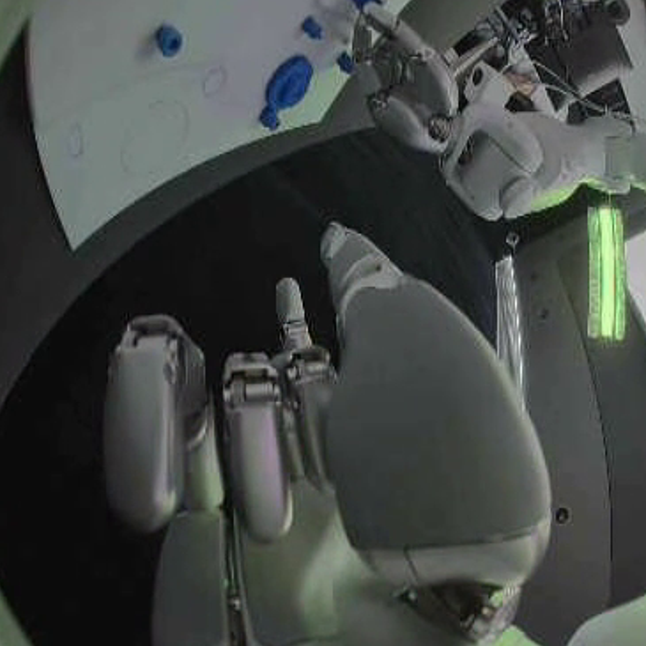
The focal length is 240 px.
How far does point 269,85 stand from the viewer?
209 mm

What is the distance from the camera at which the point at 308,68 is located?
0.696 ft

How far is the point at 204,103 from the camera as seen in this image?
16.7cm

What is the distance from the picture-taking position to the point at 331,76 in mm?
278

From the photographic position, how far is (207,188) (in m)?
0.310

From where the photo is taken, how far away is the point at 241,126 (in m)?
0.237

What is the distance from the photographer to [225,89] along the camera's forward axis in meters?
0.173

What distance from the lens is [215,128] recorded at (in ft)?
0.674
